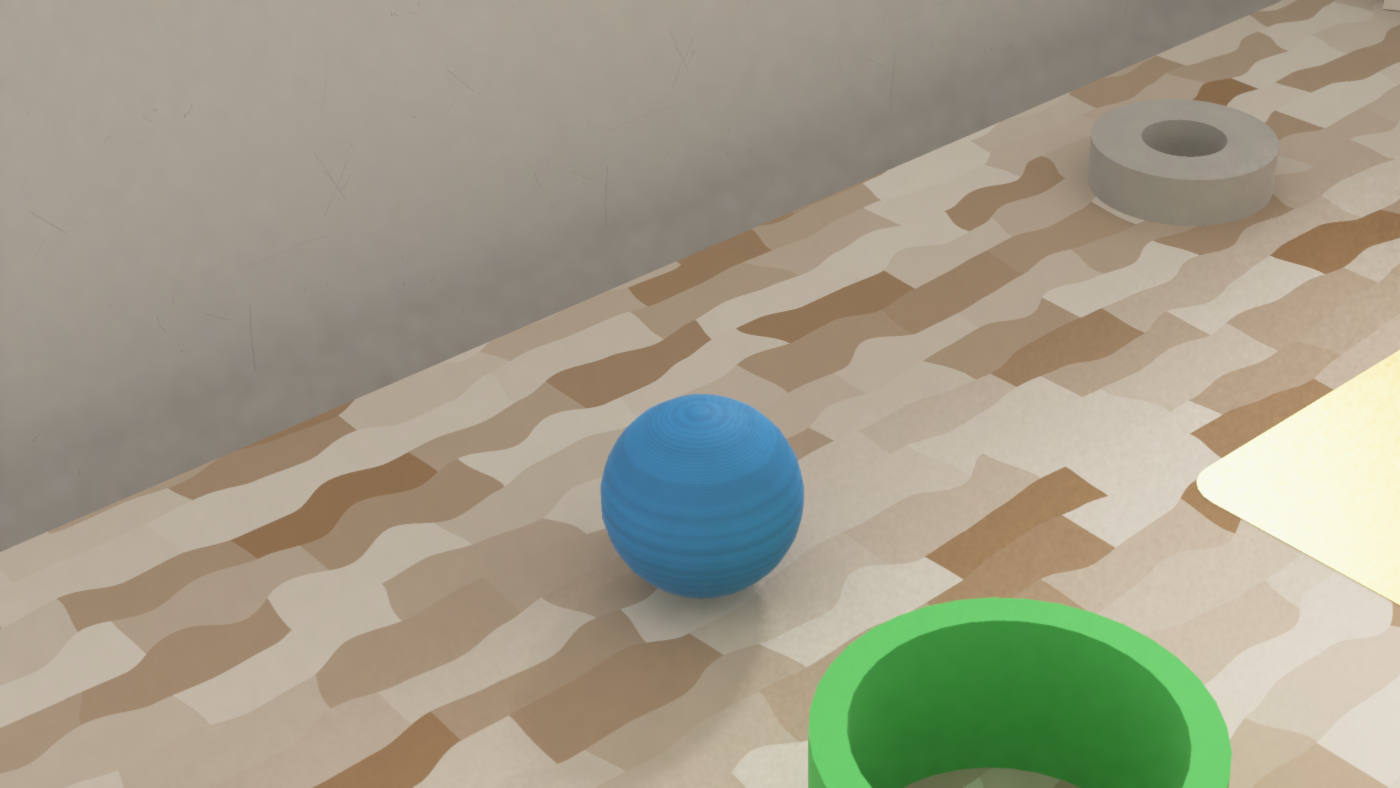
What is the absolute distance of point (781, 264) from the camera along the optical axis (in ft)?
2.362

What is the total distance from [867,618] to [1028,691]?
75 millimetres

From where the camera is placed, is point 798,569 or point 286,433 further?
point 286,433

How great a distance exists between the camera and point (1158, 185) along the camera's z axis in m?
0.731

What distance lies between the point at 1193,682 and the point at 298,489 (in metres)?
0.285

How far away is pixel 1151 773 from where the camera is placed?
1.544ft

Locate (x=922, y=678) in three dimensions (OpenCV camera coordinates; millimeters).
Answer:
(54, 69, 480)

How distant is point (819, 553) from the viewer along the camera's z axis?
1.894 ft

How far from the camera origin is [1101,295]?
69.6 cm

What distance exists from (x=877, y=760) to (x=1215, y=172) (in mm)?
334

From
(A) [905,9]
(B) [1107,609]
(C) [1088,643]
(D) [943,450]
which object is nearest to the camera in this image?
(C) [1088,643]

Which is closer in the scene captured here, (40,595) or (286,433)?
(40,595)

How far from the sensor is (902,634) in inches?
18.60

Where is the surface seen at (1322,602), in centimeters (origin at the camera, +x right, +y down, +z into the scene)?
(17.3, 5.8, 55.3)

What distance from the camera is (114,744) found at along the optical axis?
517mm

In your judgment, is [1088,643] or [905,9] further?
[905,9]

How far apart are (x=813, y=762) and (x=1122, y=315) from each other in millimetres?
294

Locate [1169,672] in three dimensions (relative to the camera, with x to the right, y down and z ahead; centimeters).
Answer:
(10.8, 6.4, 45.9)

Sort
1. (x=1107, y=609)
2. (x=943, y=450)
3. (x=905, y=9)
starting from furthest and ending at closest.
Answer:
(x=905, y=9), (x=943, y=450), (x=1107, y=609)

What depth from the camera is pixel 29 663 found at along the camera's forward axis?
0.545 metres

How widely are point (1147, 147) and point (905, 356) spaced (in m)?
0.153

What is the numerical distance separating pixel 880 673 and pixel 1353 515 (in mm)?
193

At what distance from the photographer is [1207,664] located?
1.748 ft
